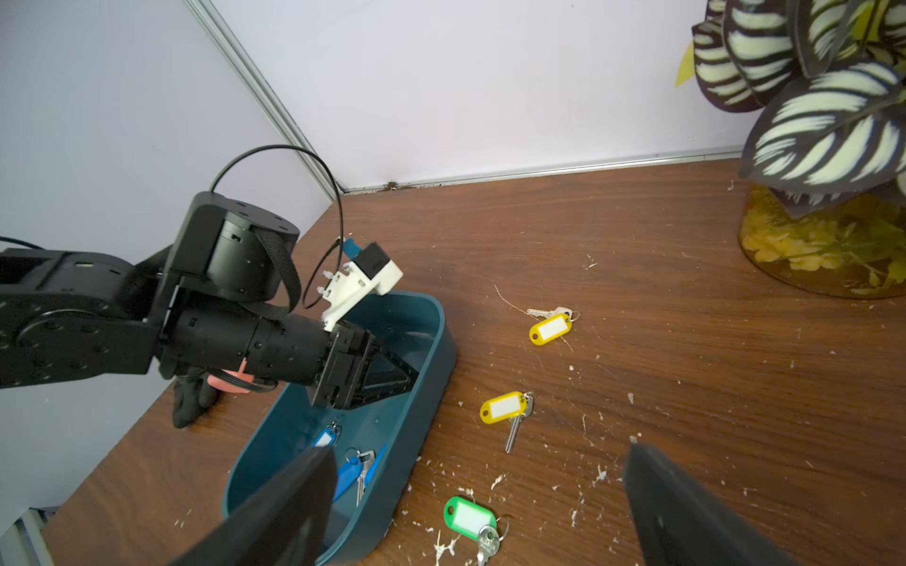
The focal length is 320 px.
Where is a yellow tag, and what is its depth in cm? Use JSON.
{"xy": [555, 327], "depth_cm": 35.7}
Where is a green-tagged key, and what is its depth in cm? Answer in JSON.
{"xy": [467, 515], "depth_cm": 27.3}
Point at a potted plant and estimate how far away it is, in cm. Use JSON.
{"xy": [807, 62], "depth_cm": 13.6}
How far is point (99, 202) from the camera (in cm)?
52.7
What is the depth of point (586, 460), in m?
0.271
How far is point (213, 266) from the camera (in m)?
0.224
